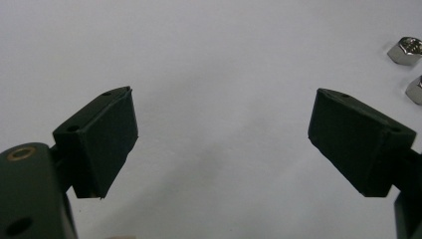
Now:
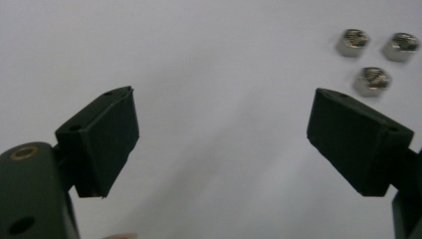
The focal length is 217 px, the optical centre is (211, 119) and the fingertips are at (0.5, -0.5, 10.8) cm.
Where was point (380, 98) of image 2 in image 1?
out of view
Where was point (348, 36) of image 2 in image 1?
[406, 43]
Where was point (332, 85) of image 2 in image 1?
[379, 91]
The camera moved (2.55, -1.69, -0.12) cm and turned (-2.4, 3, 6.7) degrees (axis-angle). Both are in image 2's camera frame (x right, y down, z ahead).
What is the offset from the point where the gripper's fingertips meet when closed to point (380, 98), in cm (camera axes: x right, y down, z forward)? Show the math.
In image 1: out of view, so can't triangulate
Depth ≈ 17.1 cm
Right of the camera ≈ 13.5 cm
Down from the camera ≈ -1.7 cm
From the fingertips = (right, down, depth) − fingertips = (13.5, -1.7, 17.1) − (0.5, -0.5, 10.8) = (13.0, -1.2, 6.3) cm
Between the fingers? no
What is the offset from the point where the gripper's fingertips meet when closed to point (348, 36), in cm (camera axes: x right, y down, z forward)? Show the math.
In image 1: (406, 43)
Lens distortion: small
With the camera's turn undone = (406, 43) rotated by (2.4, -3, -6.7) degrees = (379, 15)
Disparity in x = 379 − 348 = 31 px
Pixels from centre = 379 − 211 = 168 px
Depth = (focal length × move right − pixels from centre × move ahead) ÷ disparity = (217 × 2.55 − 168 × (-0.12)) ÷ 31 = (553.35 − (-20.16)) ÷ 31 = 573.51 ÷ 31 = 18.5 cm
Right of the camera ≈ 11.9 cm
Down from the camera ≈ -7.2 cm
From the fingertips = (right, down, depth) − fingertips = (11.9, -7.2, 18.5) − (0.5, -0.5, 10.8) = (11.4, -6.7, 7.7) cm
Between the fingers? no
